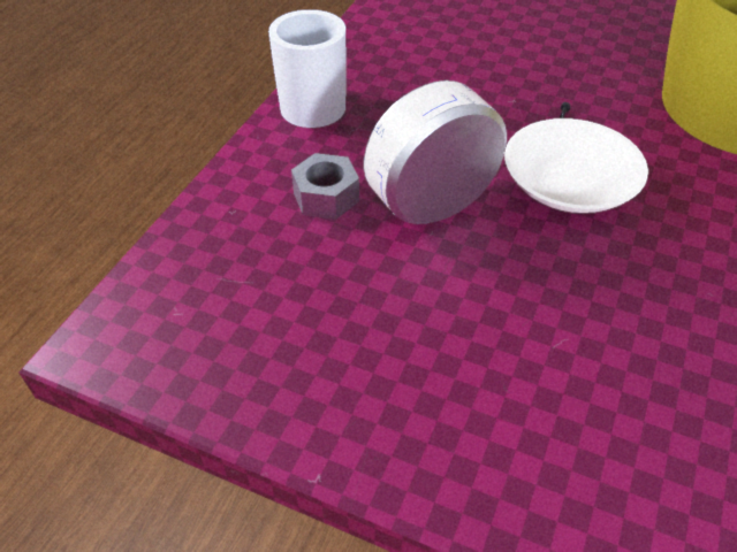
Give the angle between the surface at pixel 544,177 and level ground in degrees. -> 0
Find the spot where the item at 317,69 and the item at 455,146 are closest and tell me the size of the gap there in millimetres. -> 92
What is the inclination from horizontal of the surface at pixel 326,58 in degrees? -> 89
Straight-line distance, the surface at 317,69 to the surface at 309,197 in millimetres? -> 99
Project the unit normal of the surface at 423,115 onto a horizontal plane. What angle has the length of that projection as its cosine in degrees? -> 68
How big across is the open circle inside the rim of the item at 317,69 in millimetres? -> 43
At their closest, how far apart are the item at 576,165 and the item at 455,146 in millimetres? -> 11
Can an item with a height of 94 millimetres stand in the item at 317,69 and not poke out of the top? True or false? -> False.
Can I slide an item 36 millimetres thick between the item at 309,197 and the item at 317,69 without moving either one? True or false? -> True.
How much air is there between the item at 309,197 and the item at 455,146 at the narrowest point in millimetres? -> 11
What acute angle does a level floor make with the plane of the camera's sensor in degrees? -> 42
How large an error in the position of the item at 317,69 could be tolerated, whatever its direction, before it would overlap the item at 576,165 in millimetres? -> 127
